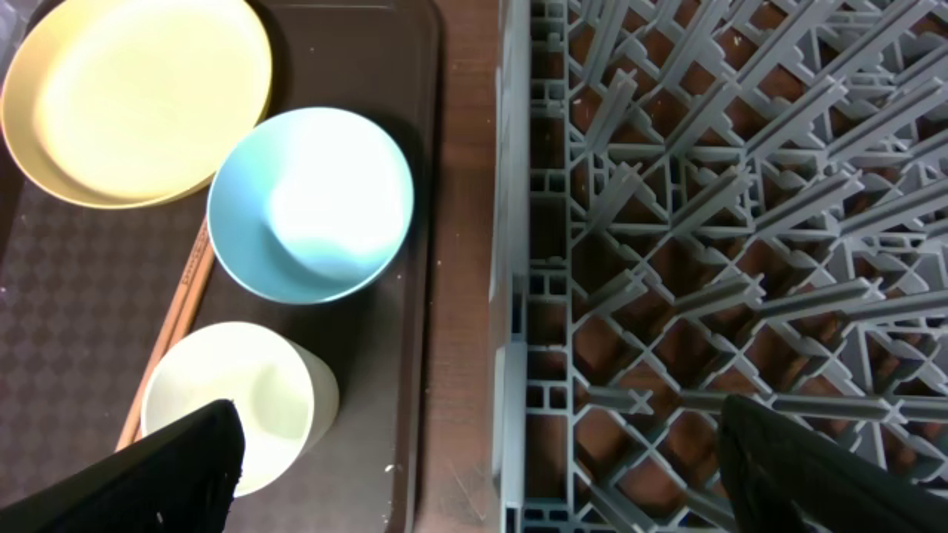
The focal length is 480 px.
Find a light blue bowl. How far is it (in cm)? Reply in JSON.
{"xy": [311, 200], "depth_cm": 31.8}
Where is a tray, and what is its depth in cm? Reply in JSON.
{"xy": [94, 261], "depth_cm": 31.4}
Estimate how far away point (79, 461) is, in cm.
28.4
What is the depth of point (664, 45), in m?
0.342
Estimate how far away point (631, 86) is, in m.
0.242
